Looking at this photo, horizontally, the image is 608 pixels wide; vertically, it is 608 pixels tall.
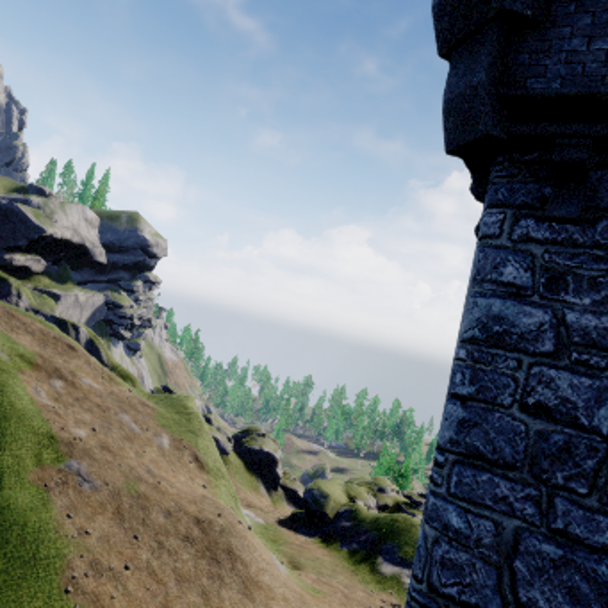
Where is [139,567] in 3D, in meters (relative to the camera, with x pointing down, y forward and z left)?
(10.68, 23.88, 6.85)

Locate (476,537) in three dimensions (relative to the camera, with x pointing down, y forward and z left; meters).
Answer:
(2.40, 6.43, -1.75)

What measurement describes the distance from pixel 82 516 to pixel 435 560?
74.3 ft

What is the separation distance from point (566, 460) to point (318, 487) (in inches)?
1643

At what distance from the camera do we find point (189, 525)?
1087 inches

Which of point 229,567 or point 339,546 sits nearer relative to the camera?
point 229,567

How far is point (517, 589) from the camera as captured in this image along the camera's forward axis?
621cm

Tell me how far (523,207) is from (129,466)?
93.3ft

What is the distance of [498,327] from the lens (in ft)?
21.8

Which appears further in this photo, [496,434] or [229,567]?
[229,567]

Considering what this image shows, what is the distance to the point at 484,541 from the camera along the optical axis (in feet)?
21.0

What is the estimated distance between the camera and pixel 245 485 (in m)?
57.2

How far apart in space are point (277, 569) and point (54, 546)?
11114 millimetres

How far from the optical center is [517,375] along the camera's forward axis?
6485 mm

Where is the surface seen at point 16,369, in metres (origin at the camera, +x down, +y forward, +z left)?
(4.20, 35.80, 18.72)

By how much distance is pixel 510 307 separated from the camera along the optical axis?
6613mm

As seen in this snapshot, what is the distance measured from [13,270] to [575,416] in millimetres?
78878

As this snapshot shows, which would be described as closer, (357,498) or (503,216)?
(503,216)

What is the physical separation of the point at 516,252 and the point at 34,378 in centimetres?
3587

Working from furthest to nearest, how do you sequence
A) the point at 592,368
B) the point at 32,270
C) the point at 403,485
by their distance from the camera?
the point at 403,485 > the point at 32,270 > the point at 592,368

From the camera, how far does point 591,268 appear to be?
633 cm

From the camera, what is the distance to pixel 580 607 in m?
5.97

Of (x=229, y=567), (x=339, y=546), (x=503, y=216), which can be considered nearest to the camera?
(x=503, y=216)
